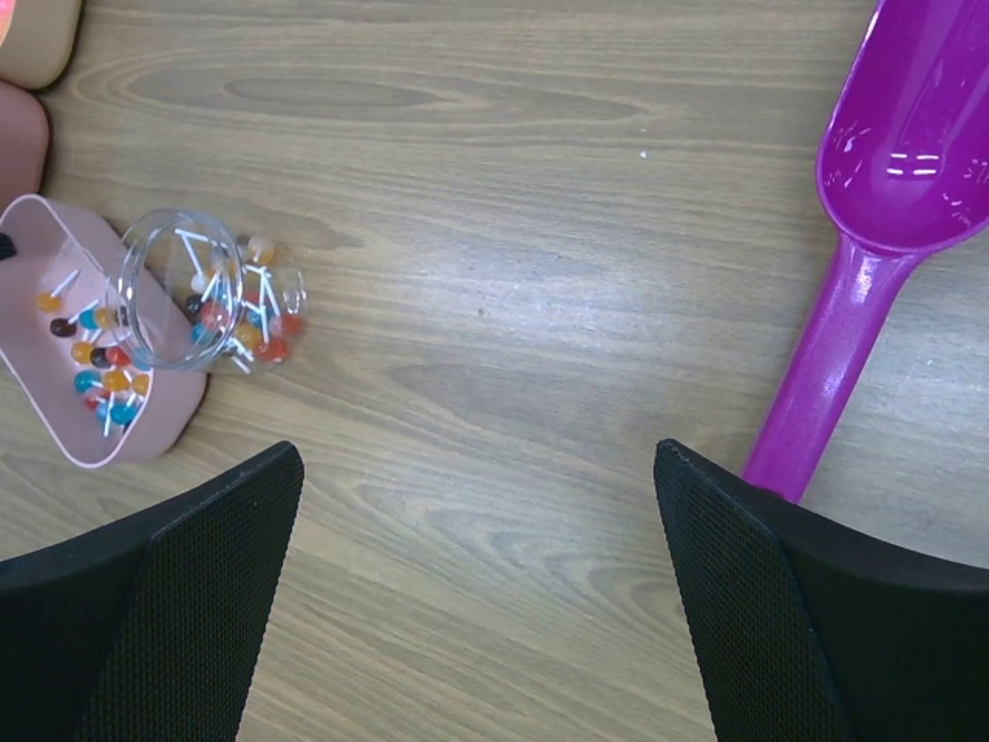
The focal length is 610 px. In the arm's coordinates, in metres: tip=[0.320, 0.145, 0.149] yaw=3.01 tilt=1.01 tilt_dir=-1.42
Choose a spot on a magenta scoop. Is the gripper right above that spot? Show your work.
Magenta scoop: at (904, 146)
Spot straight below the gripper: (610, 438)
Offset right in the image ≈ 0.115 m
Offset up in the image ≈ 0.104 m
Image right, in the arm's axes = (cos(yaw), sin(yaw)) = (cos(3.01), sin(3.01)) = (-0.991, 0.131)
Image up, in the arm's axes = (-sin(yaw), cos(yaw)) = (-0.131, -0.991)
Move = offset right · image right + offset up · image up = 0.115 · (-0.991, 0.131) + 0.104 · (-0.131, -0.991) = (-0.128, -0.088) m
Goal = tip + move = (0.320, 0.145) + (-0.128, -0.088) = (0.192, 0.057) m
Length of the move = √((-0.128)² + (-0.088)²) = 0.155 m
Lined up (within 0.02 m)? 0.155 ≥ 0.02, so no
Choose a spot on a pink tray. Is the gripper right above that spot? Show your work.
Pink tray: at (84, 246)
Spot straight below the gripper: (610, 438)
Offset right in the image ≈ -0.321 m
Offset up in the image ≈ 0.120 m
Image right, in the arm's axes = (cos(yaw), sin(yaw)) = (cos(3.01), sin(3.01)) = (-0.991, 0.131)
Image up, in the arm's axes = (-sin(yaw), cos(yaw)) = (-0.131, -0.991)
Move = offset right · image right + offset up · image up = -0.321 · (-0.991, 0.131) + 0.120 · (-0.131, -0.991) = (0.302, -0.161) m
Goal = tip + move = (0.320, 0.145) + (0.302, -0.161) = (0.622, -0.016) m
Length of the move = √(0.302² + (-0.161)²) = 0.342 m
Lined up (within 0.02 m)? 0.342 ≥ 0.02, so no
